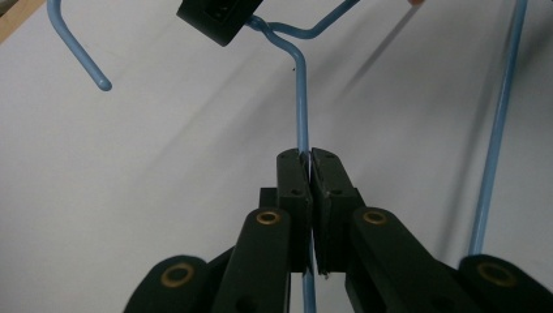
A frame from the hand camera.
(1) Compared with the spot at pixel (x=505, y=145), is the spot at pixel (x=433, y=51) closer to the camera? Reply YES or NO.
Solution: NO.
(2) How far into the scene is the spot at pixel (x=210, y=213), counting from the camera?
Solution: About 16.4 cm.
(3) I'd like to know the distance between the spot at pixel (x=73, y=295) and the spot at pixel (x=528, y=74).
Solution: About 28.2 cm.
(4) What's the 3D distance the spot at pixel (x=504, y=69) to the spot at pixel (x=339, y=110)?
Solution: About 8.9 cm.
